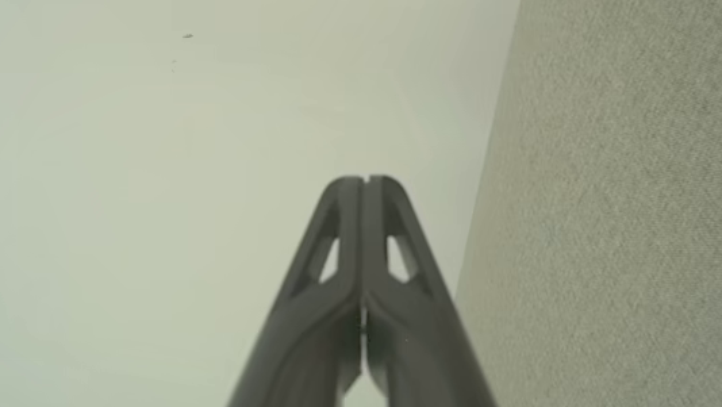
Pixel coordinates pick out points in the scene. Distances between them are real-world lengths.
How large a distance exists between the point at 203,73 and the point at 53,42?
0.406ft

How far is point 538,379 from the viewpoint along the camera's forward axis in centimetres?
33.4

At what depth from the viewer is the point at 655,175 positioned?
0.714 feet

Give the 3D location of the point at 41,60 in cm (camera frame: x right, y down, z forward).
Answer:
(-27.0, -12.1, 55.9)

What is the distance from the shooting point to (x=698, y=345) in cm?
19.8

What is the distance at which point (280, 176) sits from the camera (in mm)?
648

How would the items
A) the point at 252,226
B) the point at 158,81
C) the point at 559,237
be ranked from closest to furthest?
the point at 559,237
the point at 158,81
the point at 252,226

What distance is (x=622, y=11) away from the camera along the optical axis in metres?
0.24

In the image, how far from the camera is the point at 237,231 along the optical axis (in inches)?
26.87

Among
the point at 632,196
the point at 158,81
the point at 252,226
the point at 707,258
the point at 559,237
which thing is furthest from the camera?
the point at 252,226

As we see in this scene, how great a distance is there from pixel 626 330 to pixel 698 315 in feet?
0.15

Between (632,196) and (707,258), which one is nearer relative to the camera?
(707,258)

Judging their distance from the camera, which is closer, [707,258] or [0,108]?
[707,258]

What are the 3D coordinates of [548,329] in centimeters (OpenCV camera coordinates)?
(8.9, 5.9, 32.2)

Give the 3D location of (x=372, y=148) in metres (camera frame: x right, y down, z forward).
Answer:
(0.011, -0.053, 0.634)

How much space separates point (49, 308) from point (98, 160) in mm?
213

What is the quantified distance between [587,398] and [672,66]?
142 mm

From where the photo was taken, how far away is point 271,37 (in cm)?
55.6

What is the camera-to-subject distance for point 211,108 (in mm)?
596

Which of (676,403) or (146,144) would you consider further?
(146,144)

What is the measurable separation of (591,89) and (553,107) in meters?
0.04

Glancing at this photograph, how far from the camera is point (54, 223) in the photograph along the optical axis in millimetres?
670

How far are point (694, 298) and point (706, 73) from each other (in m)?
0.07
